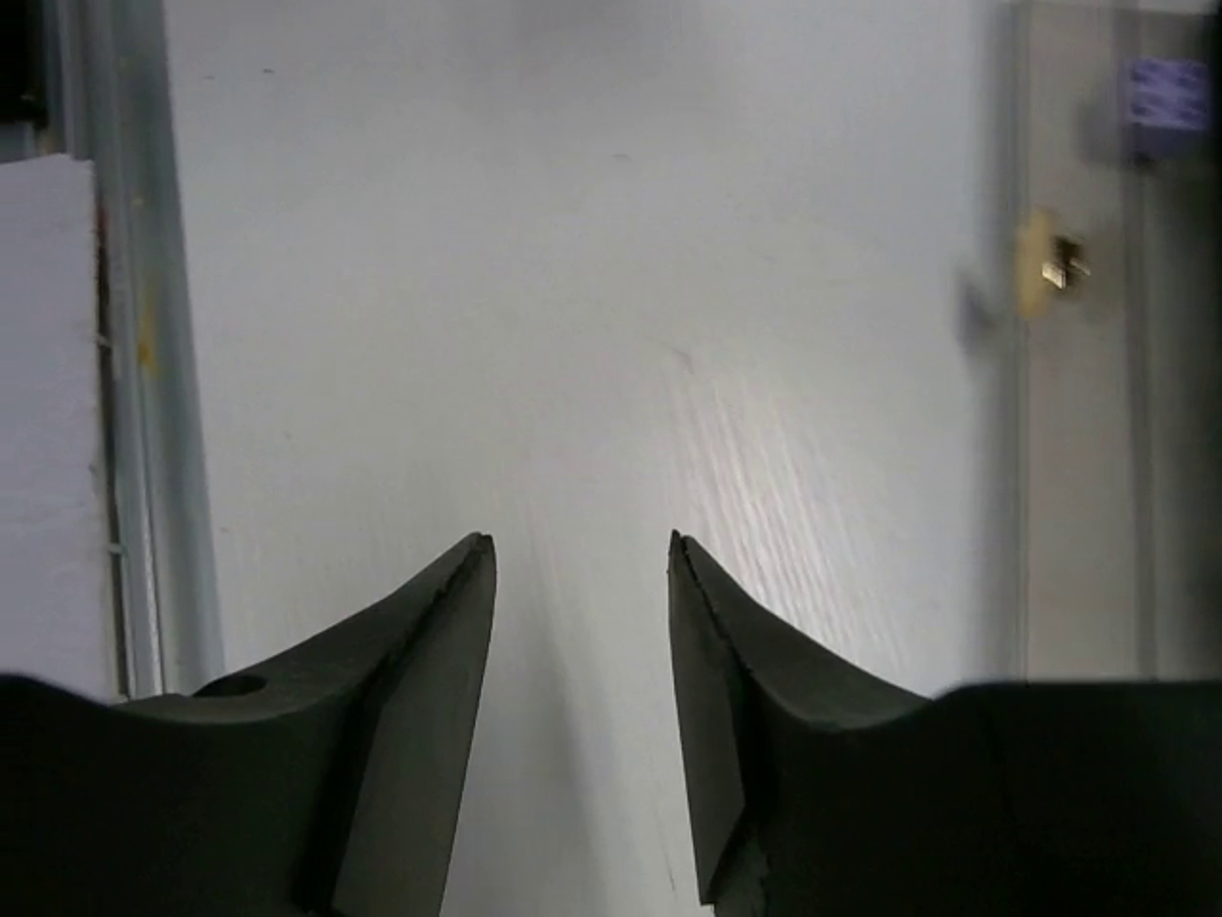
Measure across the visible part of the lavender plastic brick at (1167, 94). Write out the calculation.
Real size ~ 3.9 cm
Edges: (1167, 60), (1167, 157)
Size in the image = 157 - 60 = 97 px
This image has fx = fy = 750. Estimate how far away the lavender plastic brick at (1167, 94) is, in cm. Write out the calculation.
Depth = focal length * real size / size in the image = 750 * 3.9 / 97 = 30.2 cm
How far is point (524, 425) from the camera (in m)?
0.314
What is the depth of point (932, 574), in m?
0.296
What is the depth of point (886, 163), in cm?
33.6
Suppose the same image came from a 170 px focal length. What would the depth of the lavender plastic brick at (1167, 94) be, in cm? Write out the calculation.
Depth = focal length * real size / size in the image = 170 * 3.9 / 97 = 6.8 cm
